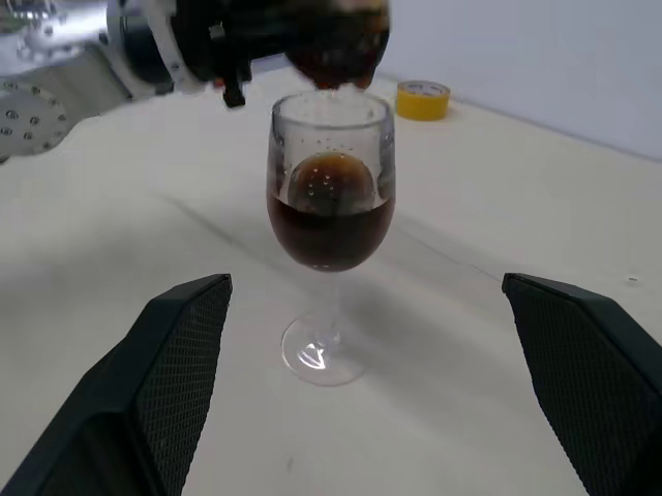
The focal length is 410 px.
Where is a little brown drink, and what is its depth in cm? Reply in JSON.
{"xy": [332, 222], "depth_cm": 20.3}
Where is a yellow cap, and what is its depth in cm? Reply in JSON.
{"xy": [421, 98], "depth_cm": 64.8}
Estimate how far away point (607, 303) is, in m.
0.075
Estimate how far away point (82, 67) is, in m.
0.241
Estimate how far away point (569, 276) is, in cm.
37.0
